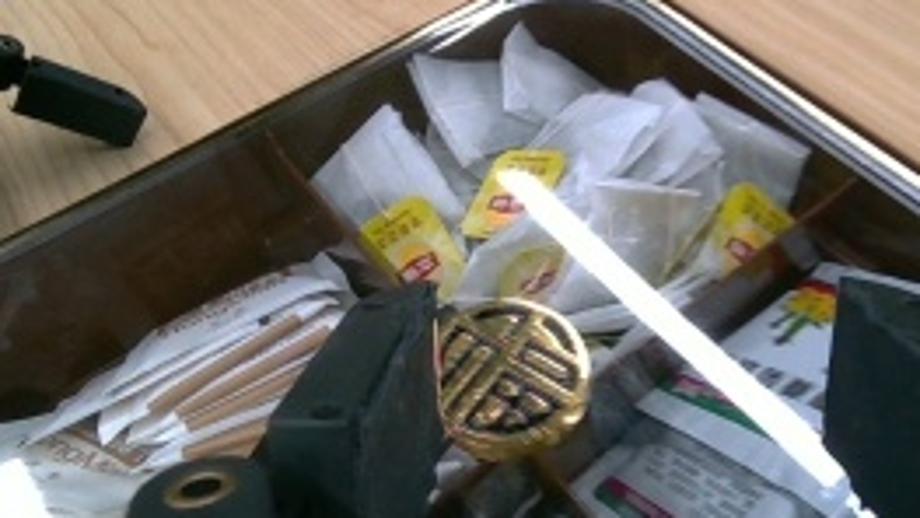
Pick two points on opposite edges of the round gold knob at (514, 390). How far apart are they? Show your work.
Real size ≈ 3.3 cm
Edge pixels: (509, 298), (518, 455)
Apparent size = √((518 − 509)² + (455 − 298)²) = 157 px
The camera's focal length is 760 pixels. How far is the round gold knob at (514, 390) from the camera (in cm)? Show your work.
Depth = focal length × real size ÷ apparent size = 760 × 3.3 ÷ 157 = 16.0 cm
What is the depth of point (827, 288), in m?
0.220
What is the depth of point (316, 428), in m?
0.070
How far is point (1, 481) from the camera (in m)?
0.177
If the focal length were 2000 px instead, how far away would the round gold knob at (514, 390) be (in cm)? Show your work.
Depth = focal length × real size ÷ apparent size = 2000 × 3.3 ÷ 157 = 42.0 cm
